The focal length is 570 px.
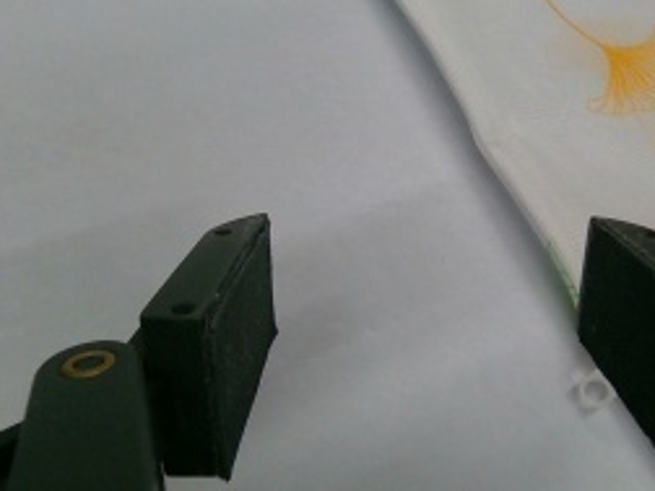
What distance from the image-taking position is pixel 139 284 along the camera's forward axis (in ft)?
0.439

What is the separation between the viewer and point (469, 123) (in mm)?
168

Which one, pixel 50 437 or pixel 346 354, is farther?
pixel 346 354

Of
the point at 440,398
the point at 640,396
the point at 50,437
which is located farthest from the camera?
the point at 440,398

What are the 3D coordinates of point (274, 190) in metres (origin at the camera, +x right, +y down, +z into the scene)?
(-0.013, -0.014, 0.148)

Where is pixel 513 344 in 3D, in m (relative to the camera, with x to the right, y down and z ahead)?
(0.048, 0.025, 0.142)

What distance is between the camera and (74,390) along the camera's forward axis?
67 mm

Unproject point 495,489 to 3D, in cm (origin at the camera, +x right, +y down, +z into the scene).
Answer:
(3.9, 5.7, 12.8)

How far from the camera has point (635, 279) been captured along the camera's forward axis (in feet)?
0.277

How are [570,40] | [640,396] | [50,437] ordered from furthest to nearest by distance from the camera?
1. [570,40]
2. [640,396]
3. [50,437]

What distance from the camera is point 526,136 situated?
170 millimetres

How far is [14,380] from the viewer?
0.402 feet

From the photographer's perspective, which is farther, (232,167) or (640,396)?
(232,167)

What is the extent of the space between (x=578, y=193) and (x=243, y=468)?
0.395 feet

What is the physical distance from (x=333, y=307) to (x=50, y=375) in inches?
3.06

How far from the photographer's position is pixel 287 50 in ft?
0.540

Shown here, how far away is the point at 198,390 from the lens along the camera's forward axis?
0.074m

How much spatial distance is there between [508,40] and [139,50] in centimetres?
11.5

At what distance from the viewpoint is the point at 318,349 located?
0.134 metres

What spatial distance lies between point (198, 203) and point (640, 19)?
17.4 centimetres

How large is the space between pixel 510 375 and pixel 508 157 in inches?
2.57

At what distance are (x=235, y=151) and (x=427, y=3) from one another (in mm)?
84

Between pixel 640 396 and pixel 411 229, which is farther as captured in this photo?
pixel 411 229
